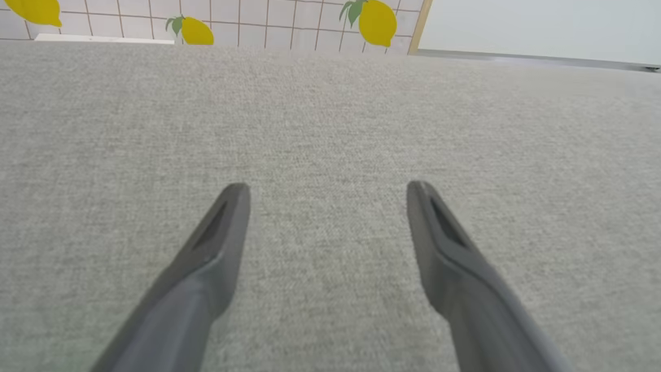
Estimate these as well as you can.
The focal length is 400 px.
### Find the distance between pixel (x=581, y=210) and pixel (x=571, y=80).
A) 8.6 centimetres
B) 4.6 centimetres
C) 16.0 centimetres
C

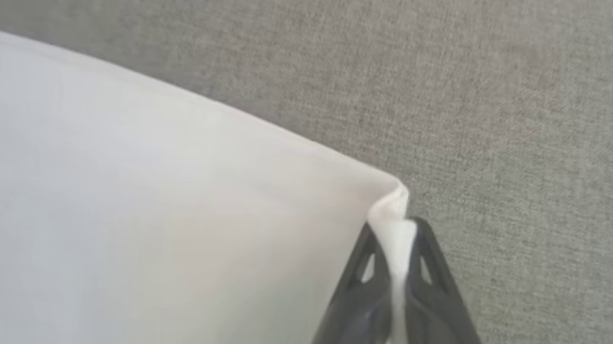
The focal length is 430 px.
### Find the distance between pixel (x=174, y=7) and pixel (x=527, y=131).
A) 11.7 centimetres
B) 7.7 centimetres
A

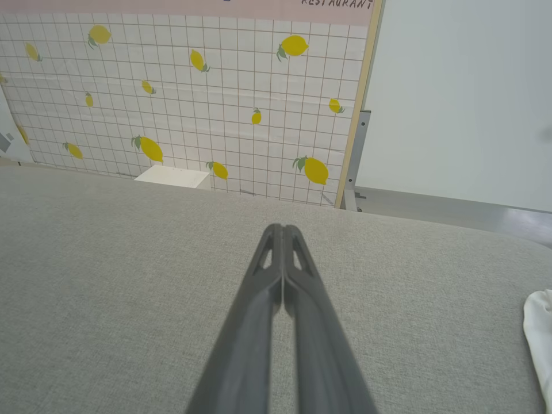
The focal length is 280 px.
### Find the distance between pixel (x=60, y=344) and pixel (x=288, y=140).
A) 73.3 centimetres
B) 45.7 centimetres
C) 28.5 centimetres
D) 117.4 centimetres
A

